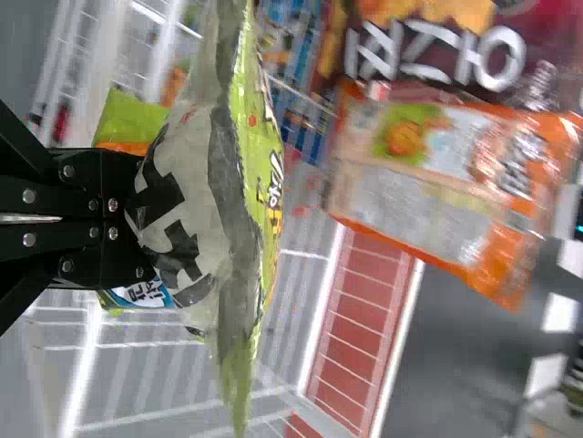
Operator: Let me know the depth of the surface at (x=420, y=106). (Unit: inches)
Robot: ~12.9 inches
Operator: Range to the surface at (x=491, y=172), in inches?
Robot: ~11.2 inches
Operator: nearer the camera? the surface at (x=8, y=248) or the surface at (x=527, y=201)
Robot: the surface at (x=8, y=248)
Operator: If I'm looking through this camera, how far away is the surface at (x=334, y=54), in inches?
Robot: ~14.4 inches
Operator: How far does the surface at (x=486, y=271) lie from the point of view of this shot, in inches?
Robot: ~10.8 inches
